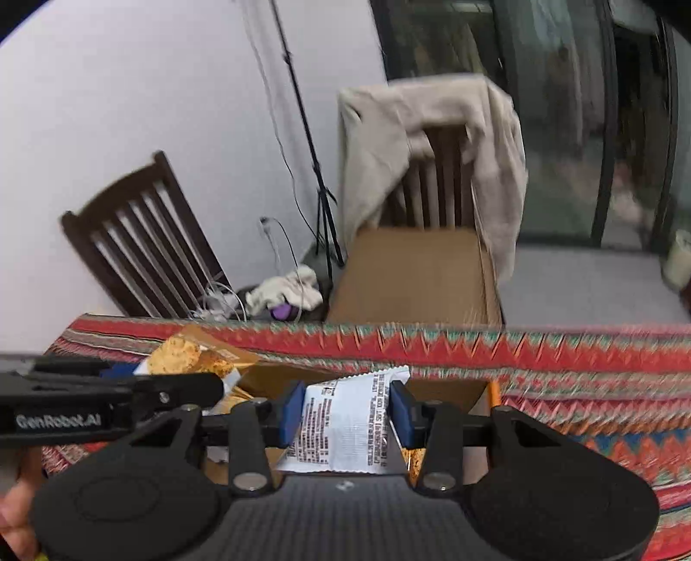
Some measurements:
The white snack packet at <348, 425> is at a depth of 11.9 cm.
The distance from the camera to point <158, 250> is 80.3 cm.
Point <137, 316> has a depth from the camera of 72.6 cm.
